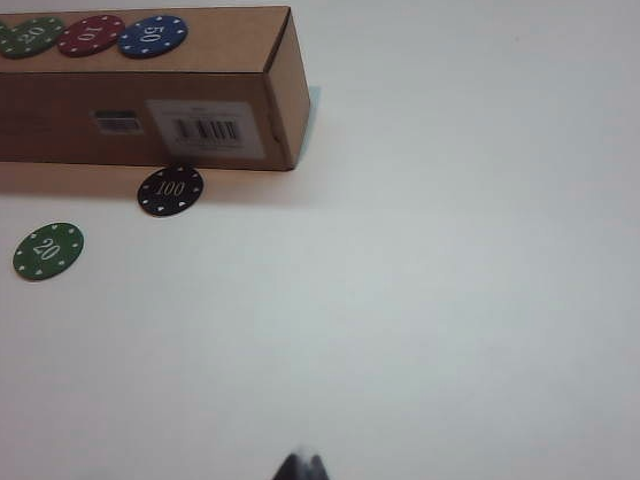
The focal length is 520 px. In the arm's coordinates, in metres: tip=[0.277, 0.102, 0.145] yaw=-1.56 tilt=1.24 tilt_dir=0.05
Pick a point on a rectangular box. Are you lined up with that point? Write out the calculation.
Rectangular box: pixel (129, 122)
Going straight down, the gripper lands: below the image
Offset right in the image ~ -0.134 m
Offset up in the image ~ 0.215 m
Image right, in the arm's axes = (cos(yaw), sin(yaw)) = (cos(-1.56), sin(-1.56)) = (0.011, -1.000)
Image up, in the arm's axes = (-sin(yaw), cos(yaw)) = (1.000, 0.011)
Move = offset right * image right + offset up * image up = -0.134 * (0.011, -1.000) + 0.215 * (1.000, 0.011) = (0.214, 0.136) m
Goal = tip + move = (0.277, 0.102) + (0.214, 0.136) = (0.491, 0.238) m
Length of the move = sqrt(0.214**2 + 0.136**2) = 0.254 m
Lined up (within 0.02 m)? 0.254 >= 0.02, so no
